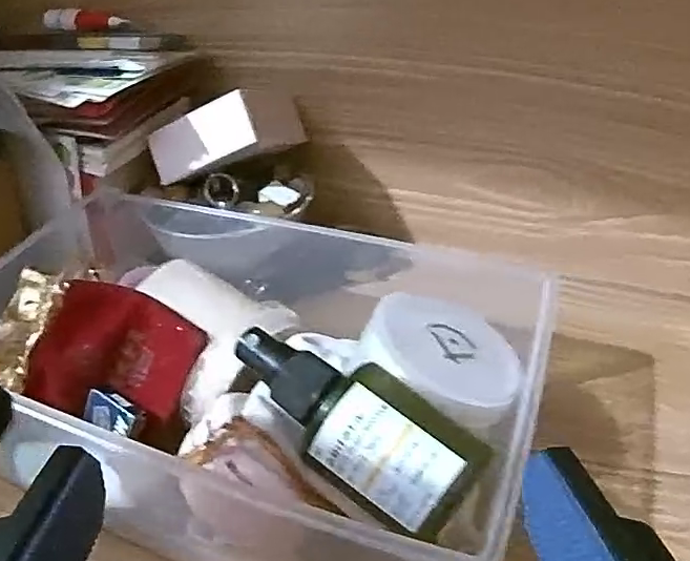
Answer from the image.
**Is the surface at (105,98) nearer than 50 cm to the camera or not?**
yes

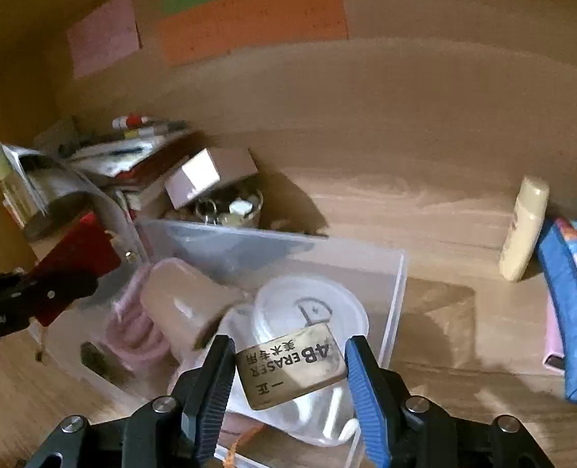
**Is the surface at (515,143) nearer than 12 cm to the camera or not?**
no

